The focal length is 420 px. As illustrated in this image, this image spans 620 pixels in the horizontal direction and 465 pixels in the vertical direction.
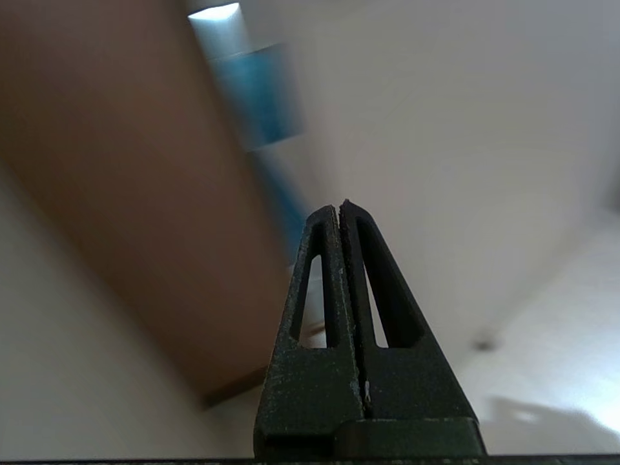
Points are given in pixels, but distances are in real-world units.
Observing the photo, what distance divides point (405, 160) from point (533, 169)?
340mm

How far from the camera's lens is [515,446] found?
31.99 inches

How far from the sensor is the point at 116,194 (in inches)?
24.61

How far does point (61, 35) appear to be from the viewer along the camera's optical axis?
50.0 centimetres

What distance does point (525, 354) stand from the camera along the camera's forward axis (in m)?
0.913

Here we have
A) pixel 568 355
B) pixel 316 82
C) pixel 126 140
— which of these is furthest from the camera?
pixel 568 355

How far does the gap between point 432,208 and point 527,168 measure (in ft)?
0.779

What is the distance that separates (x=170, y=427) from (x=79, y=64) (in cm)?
52.8

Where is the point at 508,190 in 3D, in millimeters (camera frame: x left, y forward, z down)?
(-323, 689, -70)

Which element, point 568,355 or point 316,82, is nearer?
point 316,82

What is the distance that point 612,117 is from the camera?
2.672 ft

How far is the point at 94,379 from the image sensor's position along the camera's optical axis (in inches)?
18.86

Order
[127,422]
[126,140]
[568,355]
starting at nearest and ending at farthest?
1. [127,422]
2. [126,140]
3. [568,355]

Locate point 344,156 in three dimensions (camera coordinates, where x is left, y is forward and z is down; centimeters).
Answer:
(-3.6, 44.4, -8.1)

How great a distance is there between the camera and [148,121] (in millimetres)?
598

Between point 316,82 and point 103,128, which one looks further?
point 103,128

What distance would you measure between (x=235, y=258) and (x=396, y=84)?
48.5cm

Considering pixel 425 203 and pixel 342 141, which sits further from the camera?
pixel 425 203

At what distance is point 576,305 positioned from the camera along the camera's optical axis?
957 mm

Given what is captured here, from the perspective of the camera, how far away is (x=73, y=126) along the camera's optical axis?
556 mm

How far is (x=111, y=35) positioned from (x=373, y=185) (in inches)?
15.08

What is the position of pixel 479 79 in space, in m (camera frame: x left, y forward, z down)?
(-0.201, 0.502, -0.183)

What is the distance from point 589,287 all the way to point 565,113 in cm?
49.0
